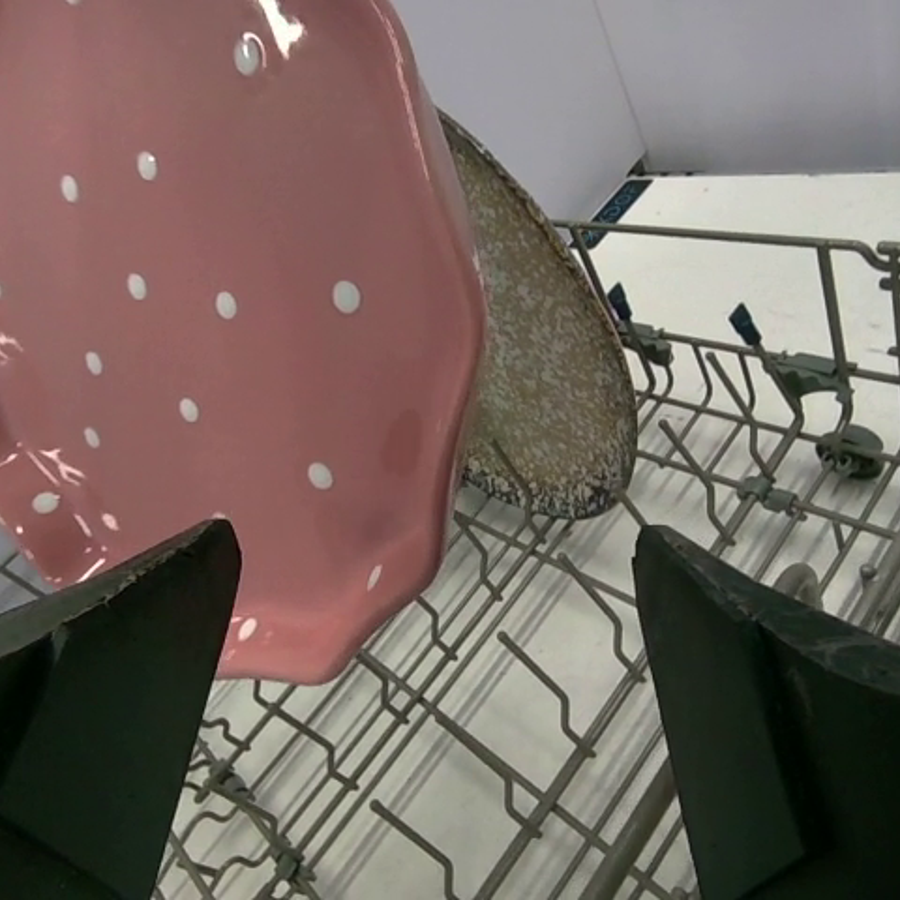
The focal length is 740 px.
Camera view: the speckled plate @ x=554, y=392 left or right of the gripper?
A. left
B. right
B
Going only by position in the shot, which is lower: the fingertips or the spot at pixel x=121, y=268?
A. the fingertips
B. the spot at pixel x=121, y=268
A
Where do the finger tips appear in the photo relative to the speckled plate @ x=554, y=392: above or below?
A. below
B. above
A
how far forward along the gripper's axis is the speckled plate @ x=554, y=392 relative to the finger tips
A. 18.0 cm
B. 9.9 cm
A
